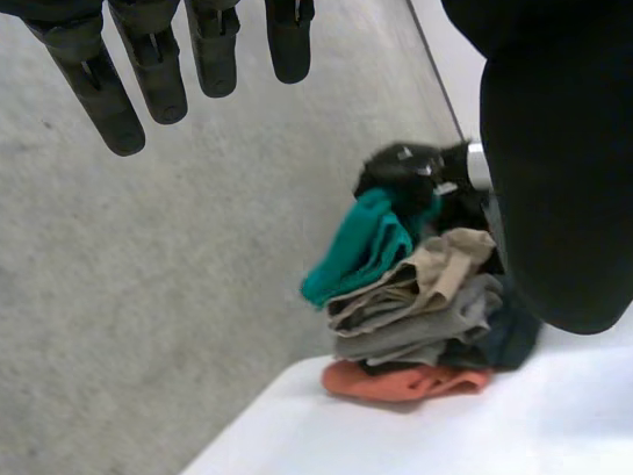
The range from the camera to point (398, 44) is 2235 mm.
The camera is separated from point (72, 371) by 633 mm.
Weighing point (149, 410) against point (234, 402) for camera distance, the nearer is point (149, 410).
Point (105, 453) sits 633 mm from the camera.
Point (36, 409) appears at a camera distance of 581 mm.
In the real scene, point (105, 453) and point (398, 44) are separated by 2143 mm, point to point.
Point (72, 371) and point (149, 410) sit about 139 mm from each other.
